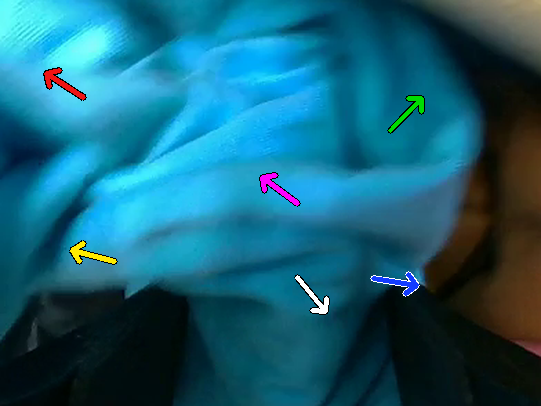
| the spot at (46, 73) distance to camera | 0.095 meters |
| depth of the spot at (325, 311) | 0.107 meters |
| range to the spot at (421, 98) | 0.096 meters |
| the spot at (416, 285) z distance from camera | 0.116 meters |
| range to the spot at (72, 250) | 0.104 meters |
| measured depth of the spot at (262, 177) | 0.094 meters |
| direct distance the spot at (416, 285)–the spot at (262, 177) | 0.046 meters |
